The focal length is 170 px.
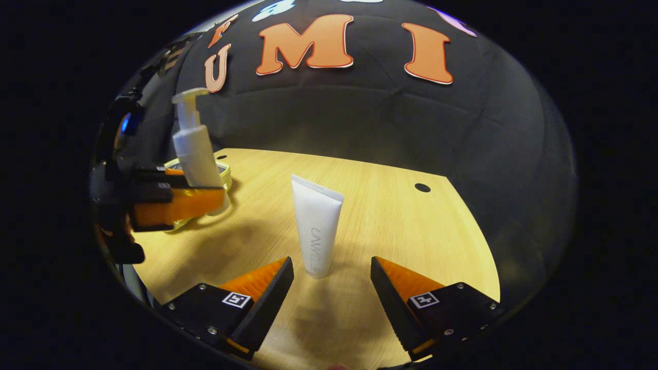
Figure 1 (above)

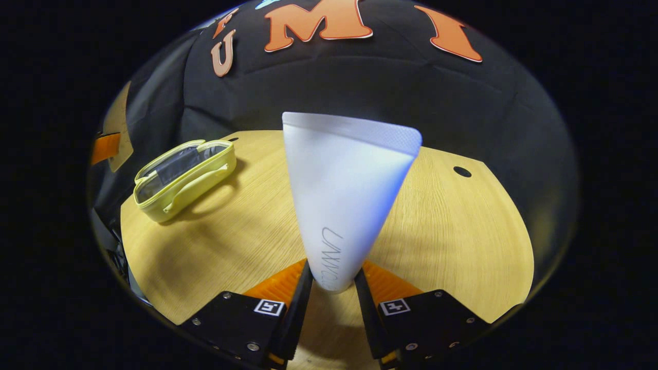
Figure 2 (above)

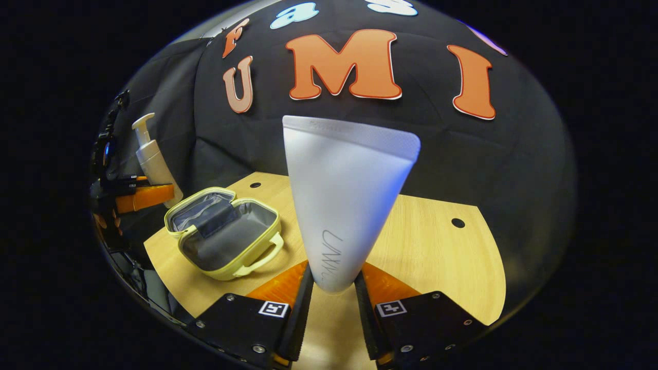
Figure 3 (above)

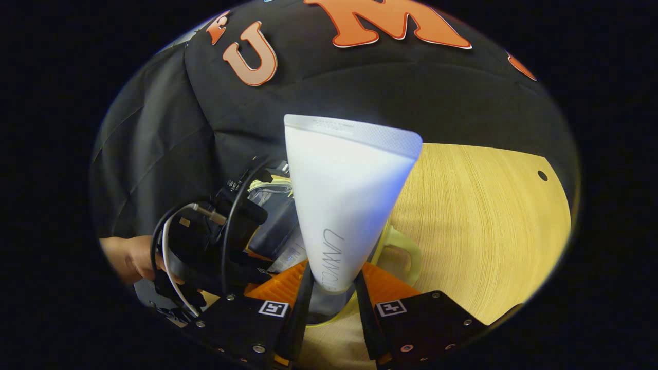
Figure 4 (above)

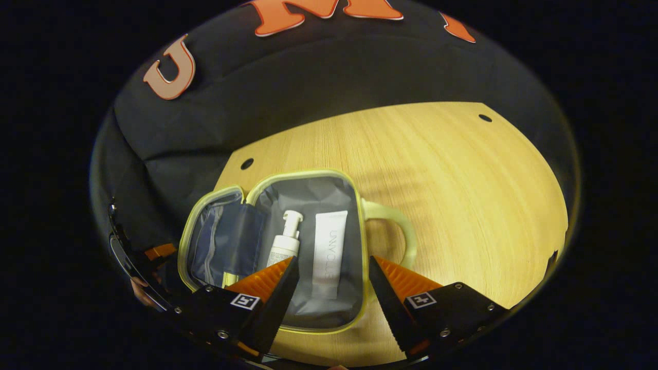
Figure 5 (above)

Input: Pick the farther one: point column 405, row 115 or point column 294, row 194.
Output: point column 405, row 115
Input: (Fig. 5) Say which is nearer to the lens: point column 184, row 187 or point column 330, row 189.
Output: point column 330, row 189
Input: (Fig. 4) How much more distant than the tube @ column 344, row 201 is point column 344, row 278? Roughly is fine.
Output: 42mm
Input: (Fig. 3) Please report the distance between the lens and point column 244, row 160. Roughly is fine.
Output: 800mm
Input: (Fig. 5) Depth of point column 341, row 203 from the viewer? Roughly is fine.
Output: 277mm
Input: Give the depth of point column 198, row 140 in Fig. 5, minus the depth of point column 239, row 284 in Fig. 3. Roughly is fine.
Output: 146mm
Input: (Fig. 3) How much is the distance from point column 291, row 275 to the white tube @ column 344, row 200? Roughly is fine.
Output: 94mm
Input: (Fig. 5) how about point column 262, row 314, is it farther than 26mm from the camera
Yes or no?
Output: yes
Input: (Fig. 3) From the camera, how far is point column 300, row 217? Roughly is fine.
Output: 82mm
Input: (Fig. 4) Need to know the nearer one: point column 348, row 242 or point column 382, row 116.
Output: point column 348, row 242
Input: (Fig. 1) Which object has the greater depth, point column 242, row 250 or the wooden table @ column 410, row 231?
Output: the wooden table @ column 410, row 231
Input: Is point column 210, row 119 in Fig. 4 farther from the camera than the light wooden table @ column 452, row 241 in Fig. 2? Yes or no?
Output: yes
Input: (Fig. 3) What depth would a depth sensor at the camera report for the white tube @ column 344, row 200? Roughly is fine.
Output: 60mm
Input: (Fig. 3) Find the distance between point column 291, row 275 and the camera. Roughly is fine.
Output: 119mm
